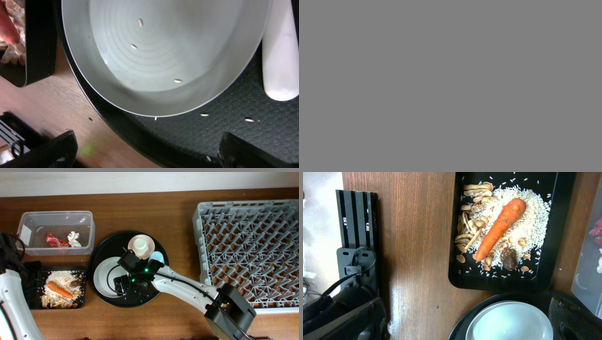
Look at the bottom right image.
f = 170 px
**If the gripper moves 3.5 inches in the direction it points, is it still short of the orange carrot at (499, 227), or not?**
Yes.

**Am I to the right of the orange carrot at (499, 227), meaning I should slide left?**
No.

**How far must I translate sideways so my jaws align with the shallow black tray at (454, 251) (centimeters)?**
Left: 2.7 centimeters.

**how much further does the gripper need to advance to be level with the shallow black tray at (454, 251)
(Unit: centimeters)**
22.4 centimeters.

